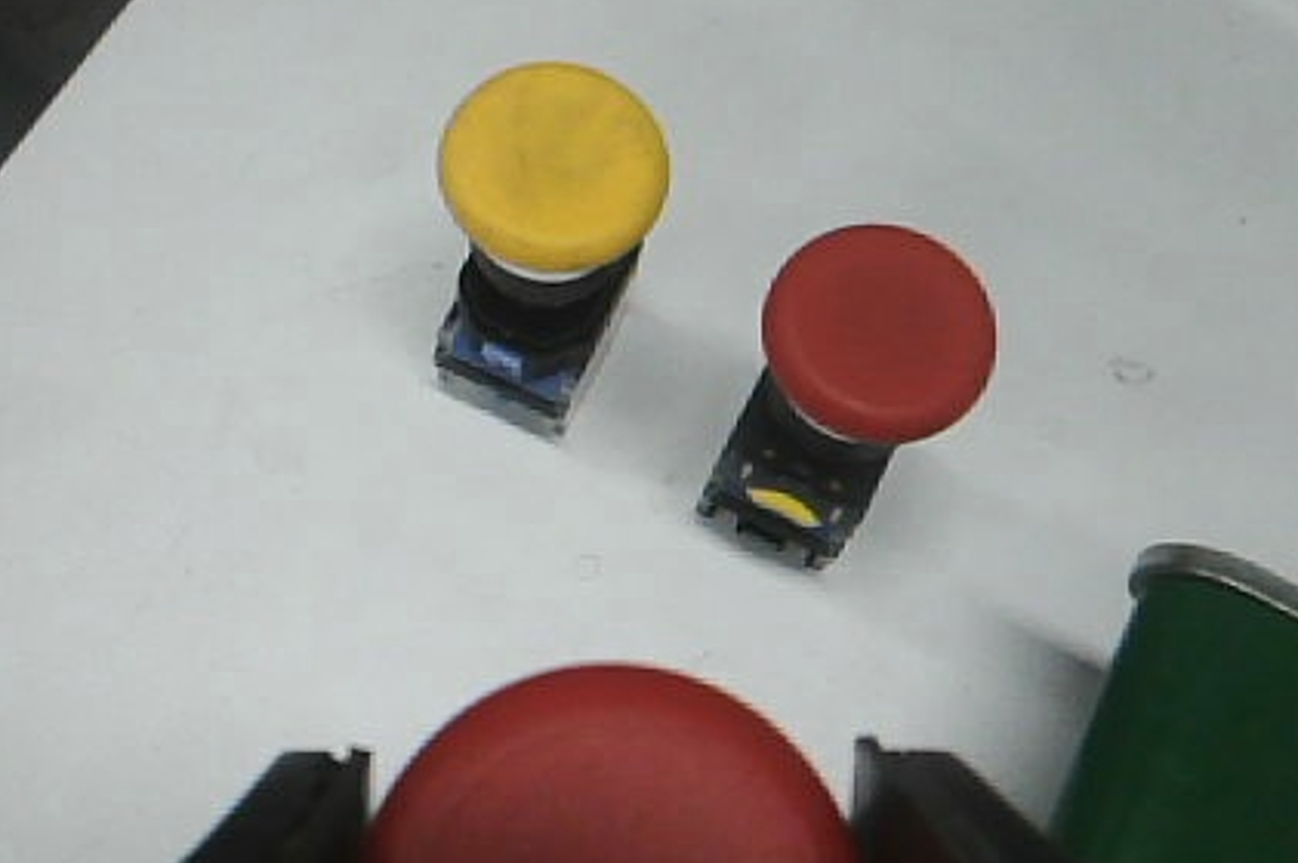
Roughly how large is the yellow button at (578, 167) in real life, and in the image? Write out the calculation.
Real span ≈ 3.7 cm
Edges: (442, 167), (667, 167)
Span in the image = 667 − 442 = 225 px
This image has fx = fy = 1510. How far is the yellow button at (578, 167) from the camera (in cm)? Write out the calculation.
Distance from the camera = focal length × real span ÷ span in the image = 1510 × 3.7 ÷ 225 = 24.8 cm
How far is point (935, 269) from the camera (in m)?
0.25
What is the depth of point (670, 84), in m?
0.34
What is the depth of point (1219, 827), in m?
0.23
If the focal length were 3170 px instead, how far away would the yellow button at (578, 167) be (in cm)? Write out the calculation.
Distance from the camera = focal length × real span ÷ span in the image = 3170 × 3.7 ÷ 225 = 52.1 cm
